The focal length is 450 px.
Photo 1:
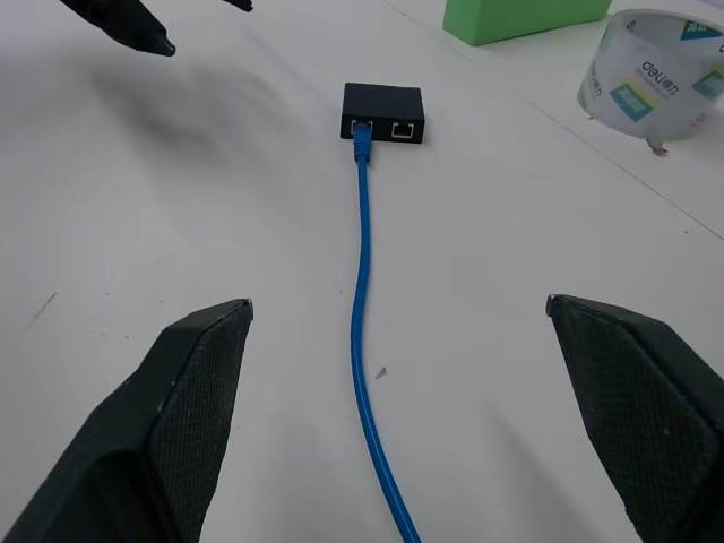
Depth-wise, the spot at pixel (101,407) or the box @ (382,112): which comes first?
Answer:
spot at pixel (101,407)
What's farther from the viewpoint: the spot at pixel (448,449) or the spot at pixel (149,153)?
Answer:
spot at pixel (149,153)
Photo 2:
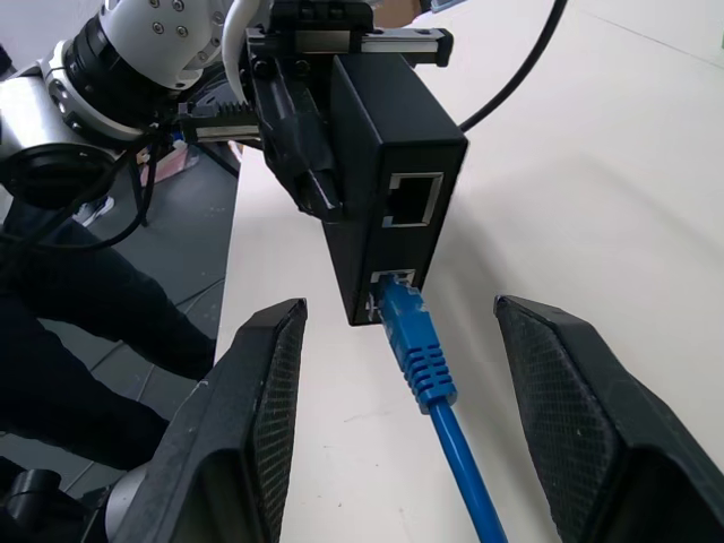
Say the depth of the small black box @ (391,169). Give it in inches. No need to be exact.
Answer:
4
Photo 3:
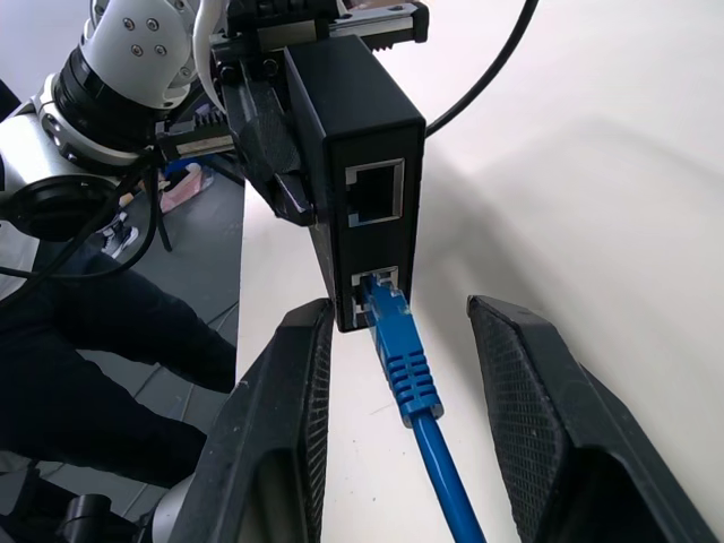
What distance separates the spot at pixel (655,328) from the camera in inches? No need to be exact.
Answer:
7
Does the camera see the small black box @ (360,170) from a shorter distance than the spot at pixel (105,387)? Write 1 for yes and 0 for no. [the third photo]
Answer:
1
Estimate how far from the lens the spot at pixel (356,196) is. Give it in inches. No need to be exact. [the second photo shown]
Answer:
4
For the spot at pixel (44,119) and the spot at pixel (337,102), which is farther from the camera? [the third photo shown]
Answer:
spot at pixel (44,119)
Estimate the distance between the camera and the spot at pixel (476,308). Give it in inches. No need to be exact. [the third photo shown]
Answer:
4
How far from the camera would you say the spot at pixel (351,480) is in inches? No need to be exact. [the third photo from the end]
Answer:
6
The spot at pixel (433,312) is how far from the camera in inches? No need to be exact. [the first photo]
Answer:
8
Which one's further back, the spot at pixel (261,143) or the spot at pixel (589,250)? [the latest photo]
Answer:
spot at pixel (589,250)
